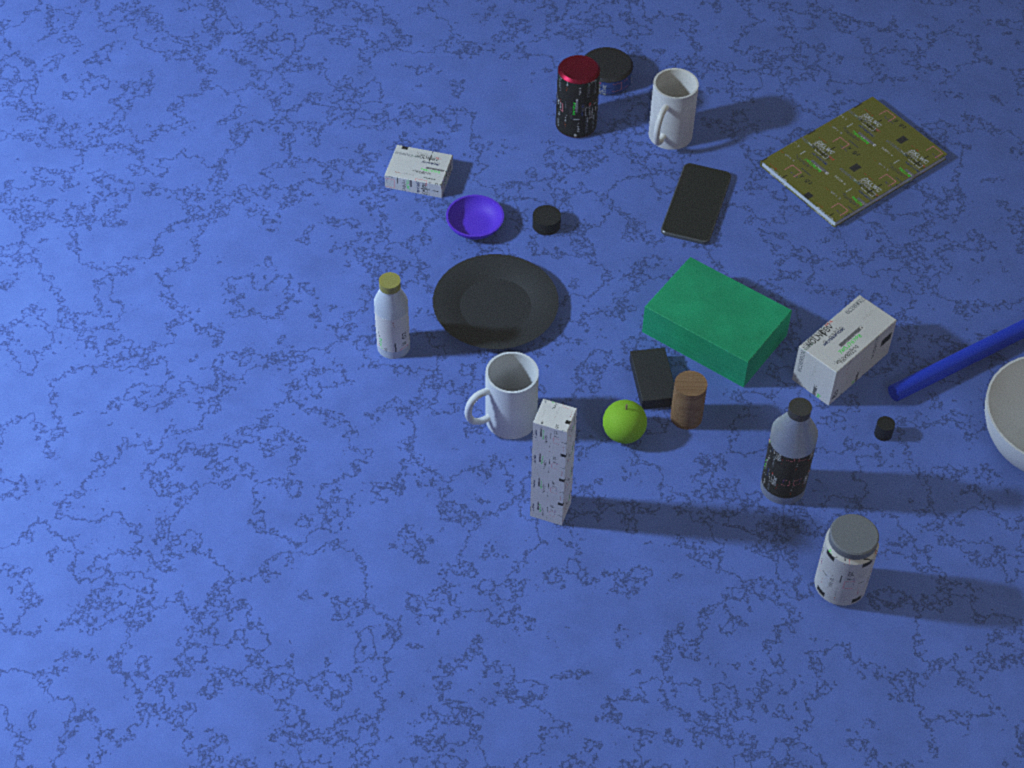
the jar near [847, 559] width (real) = 0.07 metres
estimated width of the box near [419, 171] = 0.09 metres
